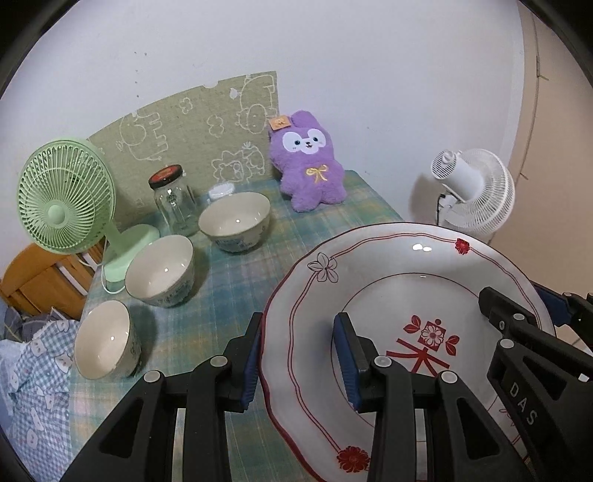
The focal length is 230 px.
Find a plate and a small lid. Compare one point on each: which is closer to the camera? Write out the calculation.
Plate: at (400, 297), depth: about 13.8 cm
Small lid: at (221, 190), depth: about 40.6 cm
Comparison: 13.8 < 40.6
Closer: plate
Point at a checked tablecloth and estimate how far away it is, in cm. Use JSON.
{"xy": [252, 282], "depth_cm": 34.2}
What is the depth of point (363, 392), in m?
0.066
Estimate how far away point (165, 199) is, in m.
0.355
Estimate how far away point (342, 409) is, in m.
0.094
